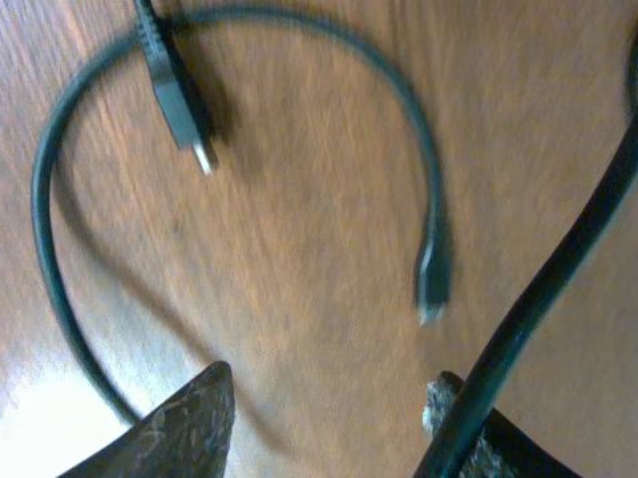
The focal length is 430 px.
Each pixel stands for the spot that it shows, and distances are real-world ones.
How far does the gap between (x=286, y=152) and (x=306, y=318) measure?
0.234 feet

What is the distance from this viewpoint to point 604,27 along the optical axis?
0.561ft

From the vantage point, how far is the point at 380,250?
0.605 feet

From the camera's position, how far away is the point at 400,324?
19.6 centimetres

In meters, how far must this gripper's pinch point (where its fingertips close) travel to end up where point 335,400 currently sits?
0.12

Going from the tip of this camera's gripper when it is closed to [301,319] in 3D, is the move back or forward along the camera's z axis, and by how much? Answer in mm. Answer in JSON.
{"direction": "forward", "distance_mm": 93}

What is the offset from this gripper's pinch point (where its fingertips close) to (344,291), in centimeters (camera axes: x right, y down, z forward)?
(0.7, -1.1, 9.3)

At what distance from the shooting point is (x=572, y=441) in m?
0.23

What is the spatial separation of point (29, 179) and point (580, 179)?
0.22m

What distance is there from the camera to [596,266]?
0.20m

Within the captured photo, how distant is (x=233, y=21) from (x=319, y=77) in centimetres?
3.6

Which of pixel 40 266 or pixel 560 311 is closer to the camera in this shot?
pixel 40 266

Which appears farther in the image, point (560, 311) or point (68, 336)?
point (560, 311)

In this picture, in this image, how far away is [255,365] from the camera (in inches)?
7.54

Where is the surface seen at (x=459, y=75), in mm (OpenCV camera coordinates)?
(56, -66, 169)

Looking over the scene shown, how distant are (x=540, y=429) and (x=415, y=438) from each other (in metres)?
0.07

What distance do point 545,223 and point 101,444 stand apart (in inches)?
8.70

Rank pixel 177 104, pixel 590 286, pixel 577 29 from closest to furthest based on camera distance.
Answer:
pixel 177 104 → pixel 577 29 → pixel 590 286

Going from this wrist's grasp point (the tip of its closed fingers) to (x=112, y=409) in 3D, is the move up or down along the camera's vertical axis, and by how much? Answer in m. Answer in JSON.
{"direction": "down", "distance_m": 0.039}

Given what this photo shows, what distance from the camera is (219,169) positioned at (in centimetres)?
16.8

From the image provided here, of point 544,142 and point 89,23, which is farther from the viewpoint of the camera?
point 544,142

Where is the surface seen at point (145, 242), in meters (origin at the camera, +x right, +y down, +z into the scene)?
(-0.067, 0.001, 0.171)

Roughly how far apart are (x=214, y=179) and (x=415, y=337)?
113 mm

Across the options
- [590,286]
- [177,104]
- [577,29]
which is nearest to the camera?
[177,104]

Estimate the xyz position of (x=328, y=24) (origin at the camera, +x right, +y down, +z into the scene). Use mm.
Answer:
(4, -79, 158)

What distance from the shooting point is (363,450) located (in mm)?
212

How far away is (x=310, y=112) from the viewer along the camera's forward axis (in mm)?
166
